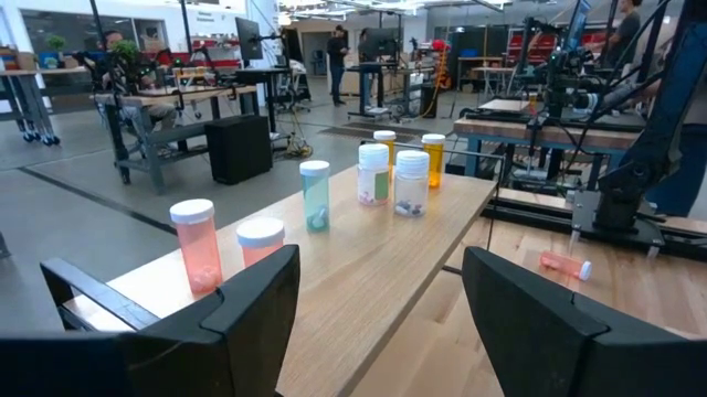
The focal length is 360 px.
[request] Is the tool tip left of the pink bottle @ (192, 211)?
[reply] No
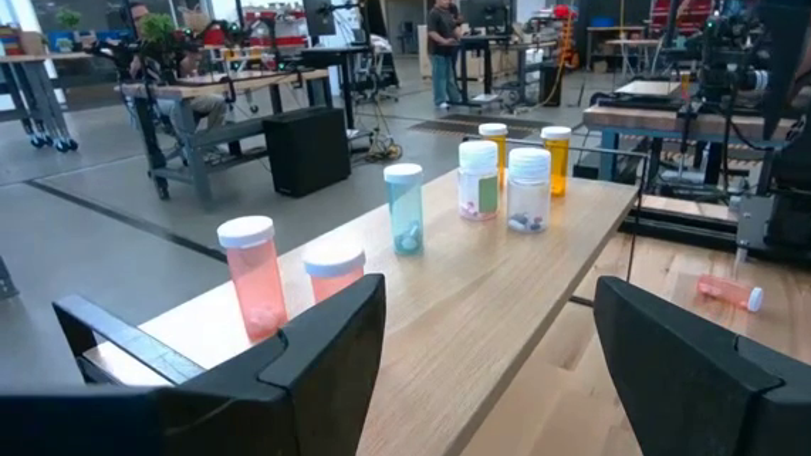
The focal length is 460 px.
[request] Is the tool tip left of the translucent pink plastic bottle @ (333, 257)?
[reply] No
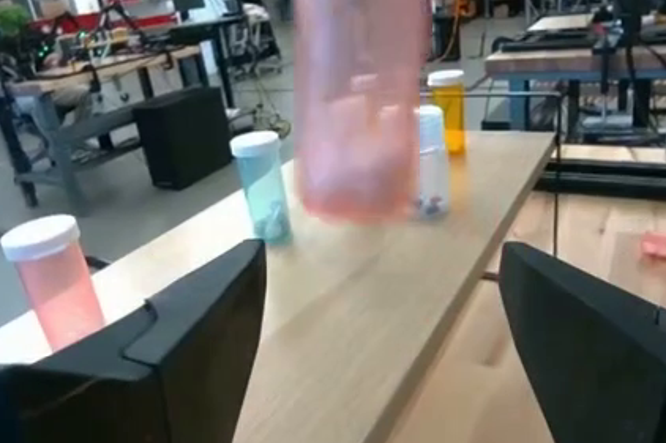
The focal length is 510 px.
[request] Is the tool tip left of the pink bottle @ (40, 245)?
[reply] No
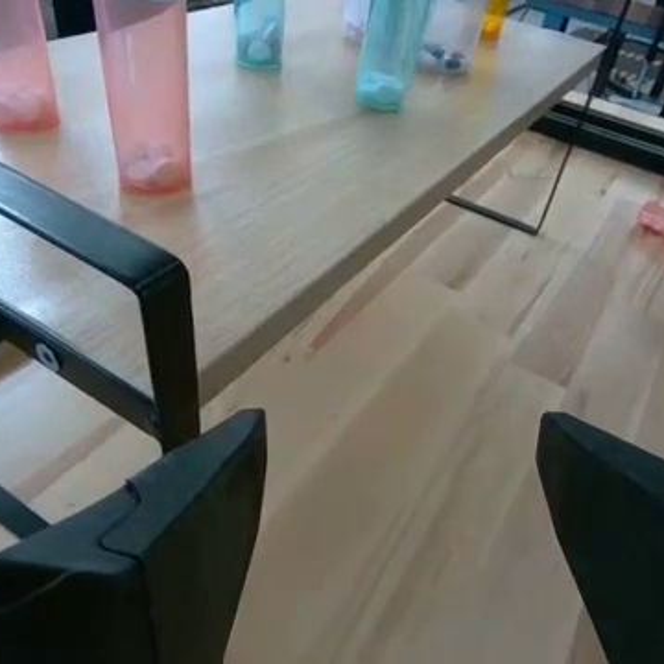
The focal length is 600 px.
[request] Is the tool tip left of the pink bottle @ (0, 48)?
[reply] No
